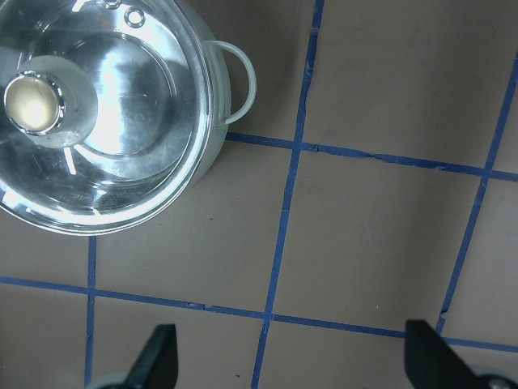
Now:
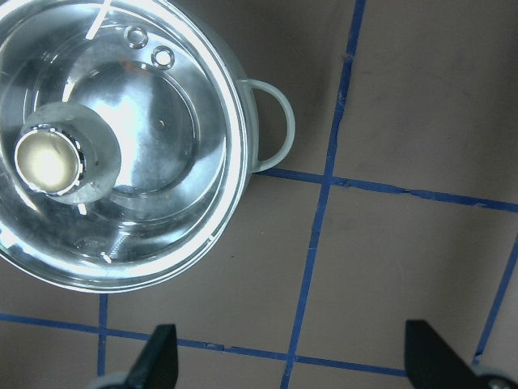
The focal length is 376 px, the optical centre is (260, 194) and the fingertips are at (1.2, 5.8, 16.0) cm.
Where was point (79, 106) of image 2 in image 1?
[62, 60]
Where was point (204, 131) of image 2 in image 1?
[180, 95]
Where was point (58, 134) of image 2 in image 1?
[42, 80]
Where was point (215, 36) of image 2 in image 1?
[185, 4]
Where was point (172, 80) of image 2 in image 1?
[149, 48]
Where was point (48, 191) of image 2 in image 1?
[33, 131]
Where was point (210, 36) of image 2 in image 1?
[180, 4]
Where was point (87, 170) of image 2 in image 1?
[67, 114]
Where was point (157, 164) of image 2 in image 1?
[137, 129]
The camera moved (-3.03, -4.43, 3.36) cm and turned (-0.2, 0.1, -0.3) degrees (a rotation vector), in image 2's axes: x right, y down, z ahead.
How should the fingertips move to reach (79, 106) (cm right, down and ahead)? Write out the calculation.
Same point in image 1: (62, 60)
Lens distortion: small
With the camera's turn undone = (62, 60) rotated by (0.2, -0.1, 0.3) degrees = (62, 57)
Parallax in y = 57 - 106 = -49 px
Pixels from centre = 57 - 194 = -137 px
Depth = (focal length · move down - pixels from centre · move ahead) / parallax = (376 · (-4.43) - (-137) · 3.36) / (-49) = (-1665.68 - (-460.32)) / (-49) = -1205.36 / (-49) = 24.6 cm
Right of the camera = (x - centre x) · depth / focal length = (79 - 260) · 24.6 / 376 = -11.8 cm
Down from the camera = (y - centre y) · depth / focal length = (106 - 194) · 24.6 / 376 = -5.8 cm
Offset = (right, down, depth) - fingertips = (-11.8, -5.8, 24.6) - (1.2, 5.8, 16.0) = (-13.0, -11.6, 8.6) cm
If I closed now, would that point be between the fingertips? no
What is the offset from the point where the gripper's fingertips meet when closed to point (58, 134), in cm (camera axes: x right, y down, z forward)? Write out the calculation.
Same point in image 1: (42, 80)
Lens distortion: small
With the camera's turn undone = (42, 80) rotated by (0.2, -0.1, 0.3) degrees = (41, 77)
Parallax in y = 77 - 134 = -57 px
Pixels from centre = 77 - 194 = -117 px
Depth = (focal length · move down - pixels from centre · move ahead) / parallax = (376 · (-4.43) - (-117) · 3.36) / (-57) = (-1665.68 - (-393.12)) / (-57) = -1272.56 / (-57) = 22.3 cm
Right of the camera = (x - centre x) · depth / focal length = (58 - 260) · 22.3 / 376 = -12.0 cm
Down from the camera = (y - centre y) · depth / focal length = (134 - 194) · 22.3 / 376 = -3.6 cm
Offset = (right, down, depth) - fingertips = (-12.0, -3.6, 22.3) - (1.2, 5.8, 16.0) = (-13.2, -9.4, 6.3) cm
If I closed now, would that point be between the fingertips? no
